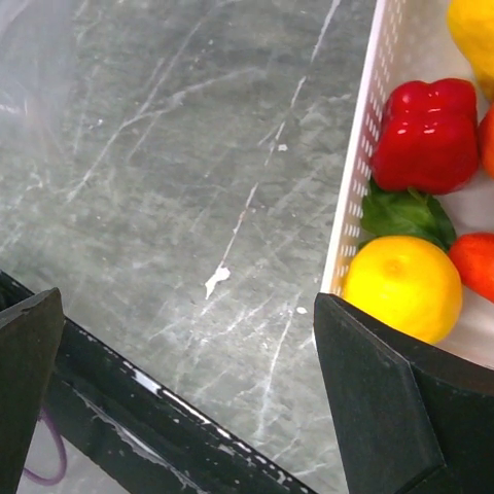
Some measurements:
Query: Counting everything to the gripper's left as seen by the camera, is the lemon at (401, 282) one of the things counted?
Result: No.
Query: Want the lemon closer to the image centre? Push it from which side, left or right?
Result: Right.
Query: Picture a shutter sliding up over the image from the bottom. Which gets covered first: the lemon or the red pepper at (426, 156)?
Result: The lemon.
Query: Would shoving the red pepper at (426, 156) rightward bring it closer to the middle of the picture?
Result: No.
